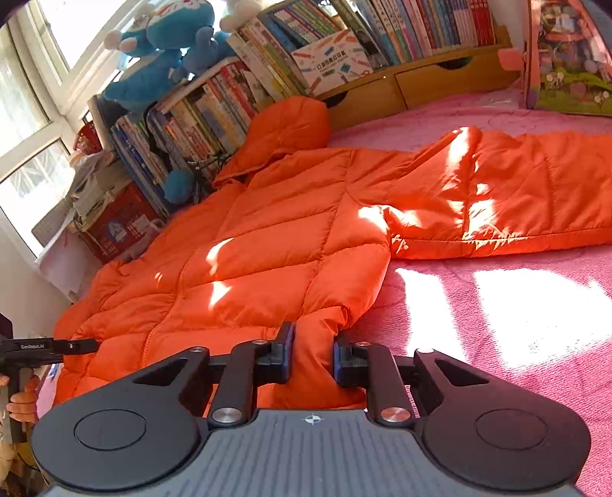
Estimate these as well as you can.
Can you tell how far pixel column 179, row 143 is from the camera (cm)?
55.8cm
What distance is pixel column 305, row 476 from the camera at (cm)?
3.9cm
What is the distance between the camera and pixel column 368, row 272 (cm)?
14.7cm
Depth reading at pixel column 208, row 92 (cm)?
48.7cm
